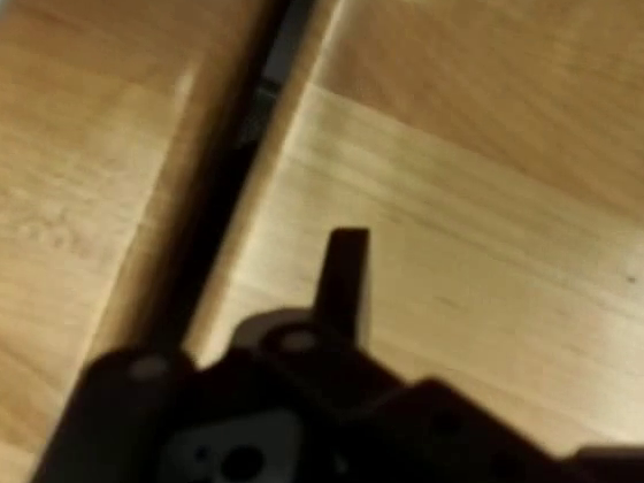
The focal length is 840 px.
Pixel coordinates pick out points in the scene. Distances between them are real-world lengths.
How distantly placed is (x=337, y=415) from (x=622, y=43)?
133mm

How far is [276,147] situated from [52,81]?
5.6 cm

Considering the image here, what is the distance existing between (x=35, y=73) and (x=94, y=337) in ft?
0.22

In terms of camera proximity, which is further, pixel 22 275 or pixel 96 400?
pixel 22 275

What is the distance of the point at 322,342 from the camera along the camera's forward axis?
0.386 ft

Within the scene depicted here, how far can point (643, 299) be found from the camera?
0.21 meters

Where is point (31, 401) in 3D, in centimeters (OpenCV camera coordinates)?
(-7.4, 4.1, 23.8)

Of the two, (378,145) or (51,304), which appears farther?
(51,304)

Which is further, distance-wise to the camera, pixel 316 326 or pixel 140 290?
pixel 140 290

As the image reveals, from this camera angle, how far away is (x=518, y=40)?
19.5cm

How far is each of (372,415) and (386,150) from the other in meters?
0.12

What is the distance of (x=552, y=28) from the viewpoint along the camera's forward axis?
0.19m

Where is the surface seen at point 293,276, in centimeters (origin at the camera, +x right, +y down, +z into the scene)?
(-0.7, 0.9, 21.9)

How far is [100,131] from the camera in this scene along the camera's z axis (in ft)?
0.71

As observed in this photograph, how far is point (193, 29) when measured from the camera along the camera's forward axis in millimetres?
207

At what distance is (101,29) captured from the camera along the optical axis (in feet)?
0.69

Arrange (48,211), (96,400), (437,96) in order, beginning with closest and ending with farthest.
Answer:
(96,400), (437,96), (48,211)

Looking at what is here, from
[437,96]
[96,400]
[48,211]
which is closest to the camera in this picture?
[96,400]

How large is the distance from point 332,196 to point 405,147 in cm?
2.2

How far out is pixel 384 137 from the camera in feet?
0.68

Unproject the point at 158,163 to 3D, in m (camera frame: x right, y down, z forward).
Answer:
(-0.040, -0.020, 0.217)

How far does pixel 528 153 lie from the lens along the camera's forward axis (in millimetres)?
202
